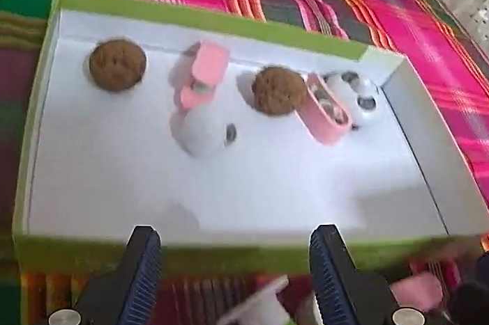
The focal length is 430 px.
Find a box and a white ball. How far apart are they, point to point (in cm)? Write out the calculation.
Box: pixel (104, 165), depth ≈ 19.3 cm
White ball: pixel (205, 131), depth ≈ 21.1 cm
Gap across the image ≈ 4.9 cm
Depth gap = 21.1 - 19.3 = 1.8 cm
Total distance = sqrt(gap across the image^2 + depth gap^2) = sqrt(4.9^2 + 1.8^2) = 5.2 cm
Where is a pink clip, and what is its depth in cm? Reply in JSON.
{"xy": [213, 59], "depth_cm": 23.4}
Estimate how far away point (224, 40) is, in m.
0.259
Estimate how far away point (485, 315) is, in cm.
13.0
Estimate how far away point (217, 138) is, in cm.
21.6
